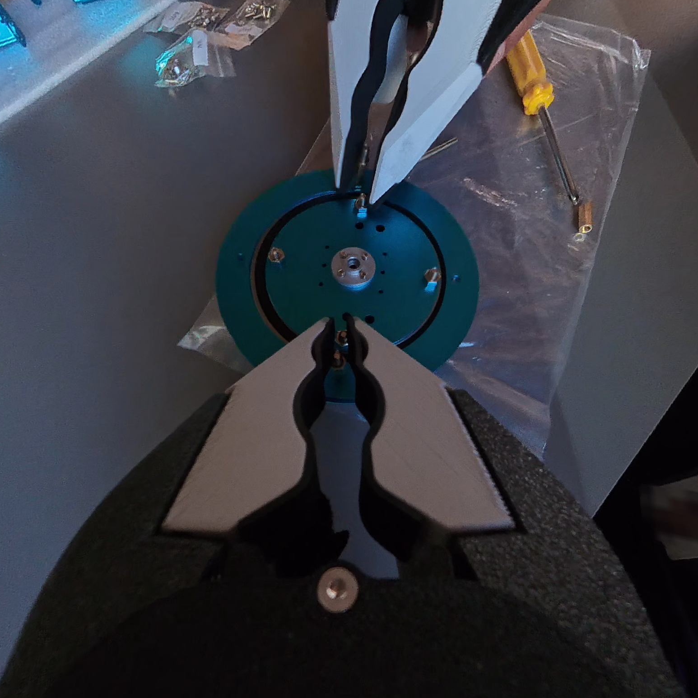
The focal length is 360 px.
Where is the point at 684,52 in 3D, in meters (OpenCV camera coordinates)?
(0.219, -0.193, 0.244)

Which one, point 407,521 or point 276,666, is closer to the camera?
point 276,666

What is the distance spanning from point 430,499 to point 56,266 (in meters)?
0.25

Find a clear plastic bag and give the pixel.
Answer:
[519,202]

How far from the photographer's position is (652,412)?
0.540 ft

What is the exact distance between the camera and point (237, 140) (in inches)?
9.53

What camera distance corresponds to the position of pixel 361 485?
0.08 m

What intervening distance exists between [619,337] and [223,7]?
374 millimetres

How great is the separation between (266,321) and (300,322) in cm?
1.5

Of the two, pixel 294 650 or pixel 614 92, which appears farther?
pixel 614 92

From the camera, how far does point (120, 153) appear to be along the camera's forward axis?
0.801 ft

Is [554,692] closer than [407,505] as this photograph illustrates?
Yes

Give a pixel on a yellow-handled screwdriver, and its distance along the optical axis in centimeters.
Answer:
(528, 76), 22.8 centimeters

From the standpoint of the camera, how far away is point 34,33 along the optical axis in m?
0.29

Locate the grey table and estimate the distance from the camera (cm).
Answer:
(50, 249), 21.9 cm

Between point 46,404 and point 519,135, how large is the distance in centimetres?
30.7

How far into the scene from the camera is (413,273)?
170 mm

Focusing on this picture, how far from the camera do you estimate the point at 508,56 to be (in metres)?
0.25

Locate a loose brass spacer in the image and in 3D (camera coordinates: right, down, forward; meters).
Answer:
[585, 214], at (0.128, -0.072, 0.200)

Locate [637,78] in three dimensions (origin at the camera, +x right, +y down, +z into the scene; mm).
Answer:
(183, -172, 237)

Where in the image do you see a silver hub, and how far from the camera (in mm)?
(350,271), 165 mm

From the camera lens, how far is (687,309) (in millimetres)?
181
